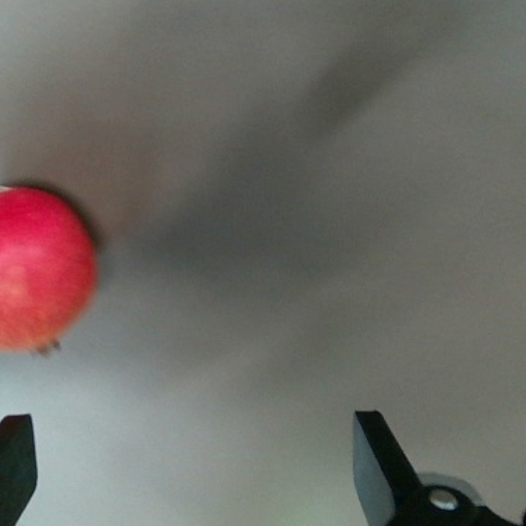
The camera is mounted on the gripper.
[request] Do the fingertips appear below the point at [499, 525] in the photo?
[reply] No.
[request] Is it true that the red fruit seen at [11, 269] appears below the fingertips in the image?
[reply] No.
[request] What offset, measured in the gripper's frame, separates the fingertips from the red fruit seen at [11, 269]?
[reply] I can touch the red fruit seen at [11, 269] with my fingertips by moving 86 millimeters to the left, 32 millimeters up and 80 millimeters forward.
